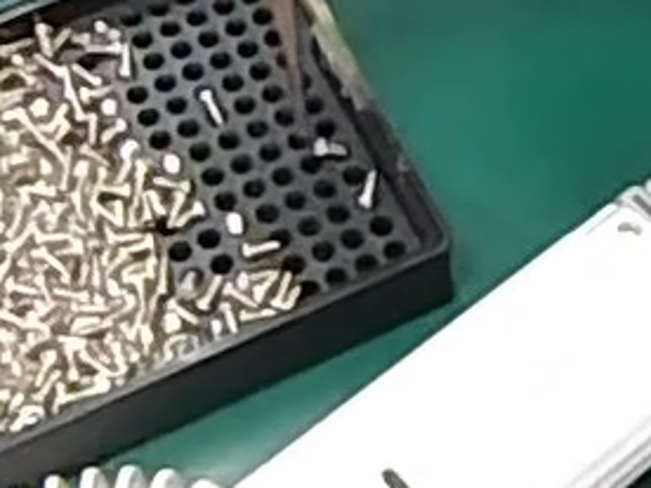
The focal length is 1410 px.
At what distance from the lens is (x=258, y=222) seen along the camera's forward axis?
0.268 m

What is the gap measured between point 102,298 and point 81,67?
0.054m

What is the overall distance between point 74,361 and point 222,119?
0.196 ft

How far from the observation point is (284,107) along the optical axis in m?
0.279

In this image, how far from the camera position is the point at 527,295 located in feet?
0.806

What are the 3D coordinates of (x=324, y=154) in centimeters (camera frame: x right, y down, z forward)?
(0.0, -1.7, 27.3)

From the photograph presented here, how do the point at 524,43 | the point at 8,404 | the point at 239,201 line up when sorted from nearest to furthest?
the point at 8,404
the point at 239,201
the point at 524,43

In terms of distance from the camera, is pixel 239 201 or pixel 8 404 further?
pixel 239 201

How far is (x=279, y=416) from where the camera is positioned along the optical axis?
270mm

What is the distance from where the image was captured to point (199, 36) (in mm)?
288

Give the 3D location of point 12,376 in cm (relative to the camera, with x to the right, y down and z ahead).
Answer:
(-5.5, 2.3, 24.7)

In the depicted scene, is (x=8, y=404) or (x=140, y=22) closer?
(x=8, y=404)

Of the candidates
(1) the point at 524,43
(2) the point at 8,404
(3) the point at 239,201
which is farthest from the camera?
(1) the point at 524,43

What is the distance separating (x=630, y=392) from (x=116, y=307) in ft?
0.303

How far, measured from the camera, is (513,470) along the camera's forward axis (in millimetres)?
230

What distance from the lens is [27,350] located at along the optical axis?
24.9 centimetres

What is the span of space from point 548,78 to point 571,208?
3.1 cm

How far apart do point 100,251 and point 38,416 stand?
0.034 metres

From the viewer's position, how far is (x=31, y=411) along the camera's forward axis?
245 mm

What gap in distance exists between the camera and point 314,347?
0.265 m

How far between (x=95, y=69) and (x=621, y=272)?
11.3 cm

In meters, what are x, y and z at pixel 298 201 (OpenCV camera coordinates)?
(-0.005, -0.008, 0.270)

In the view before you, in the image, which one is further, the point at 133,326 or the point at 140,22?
the point at 140,22
